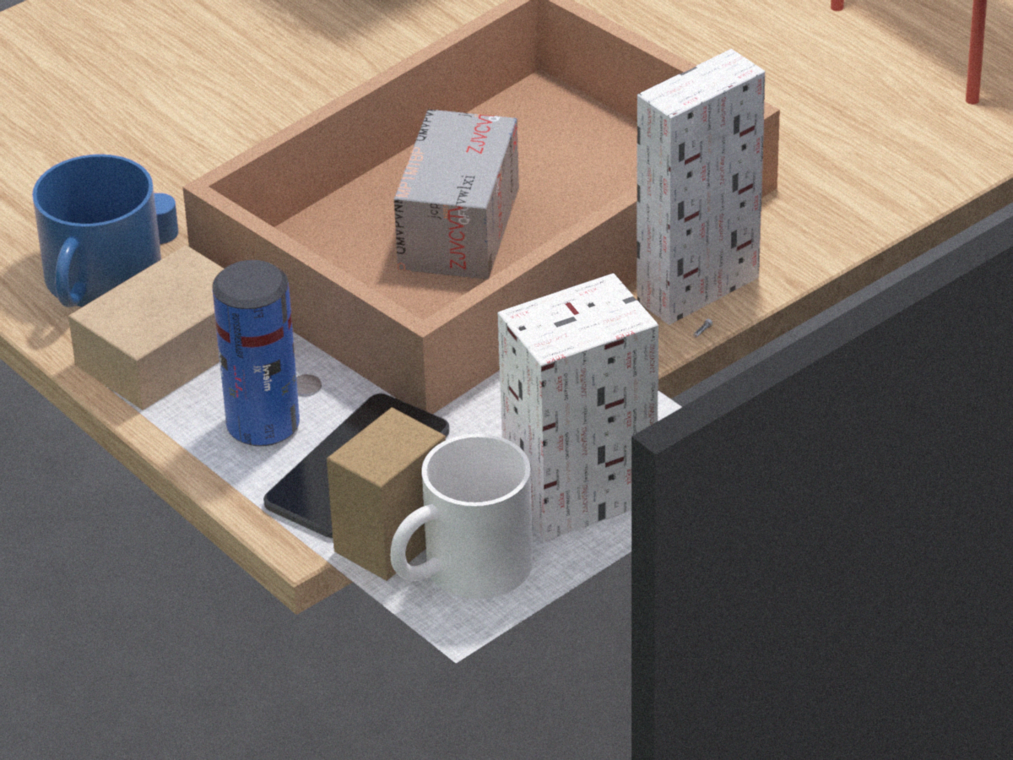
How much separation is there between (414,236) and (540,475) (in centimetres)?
31.2

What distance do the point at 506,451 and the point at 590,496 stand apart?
2.99 inches

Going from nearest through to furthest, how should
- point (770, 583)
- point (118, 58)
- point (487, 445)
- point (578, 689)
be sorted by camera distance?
point (770, 583) < point (487, 445) < point (118, 58) < point (578, 689)

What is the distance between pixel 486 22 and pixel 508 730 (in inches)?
39.27

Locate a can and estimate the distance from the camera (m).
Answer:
(256,352), 2.355 m

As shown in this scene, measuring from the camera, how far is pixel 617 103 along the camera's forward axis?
271.2 cm

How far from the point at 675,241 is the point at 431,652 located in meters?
1.163

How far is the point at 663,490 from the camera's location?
185.5 cm

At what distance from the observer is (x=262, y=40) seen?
281.1cm

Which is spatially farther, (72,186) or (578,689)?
(578,689)

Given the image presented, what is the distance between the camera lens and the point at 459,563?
227.2 cm

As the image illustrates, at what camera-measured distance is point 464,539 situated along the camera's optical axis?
225.6cm

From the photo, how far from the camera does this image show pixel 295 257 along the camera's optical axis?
2.462 meters

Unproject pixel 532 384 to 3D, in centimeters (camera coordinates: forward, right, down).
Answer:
(225.6, 1.7, 0.3)

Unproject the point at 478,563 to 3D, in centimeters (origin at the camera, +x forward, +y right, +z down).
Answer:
(226.9, -1.9, 12.3)

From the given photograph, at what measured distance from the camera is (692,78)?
2.424m

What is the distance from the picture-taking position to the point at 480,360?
245.2 centimetres

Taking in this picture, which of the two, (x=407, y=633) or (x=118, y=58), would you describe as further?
(x=407, y=633)
